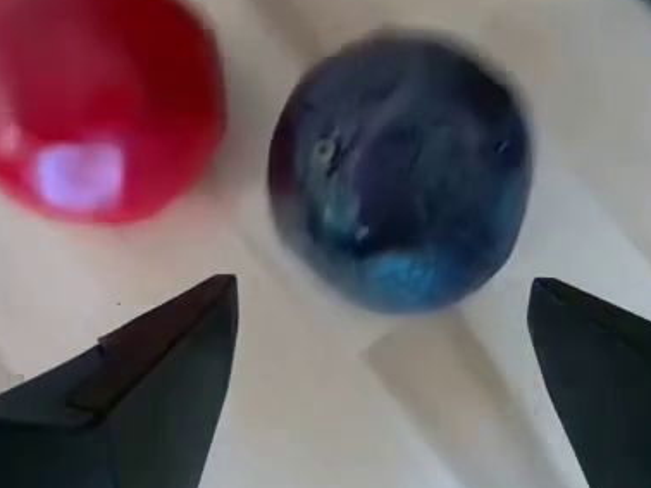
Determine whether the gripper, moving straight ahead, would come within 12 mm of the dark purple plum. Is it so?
No

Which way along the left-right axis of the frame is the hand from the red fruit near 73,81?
Right

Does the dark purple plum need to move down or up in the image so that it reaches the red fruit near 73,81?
Up

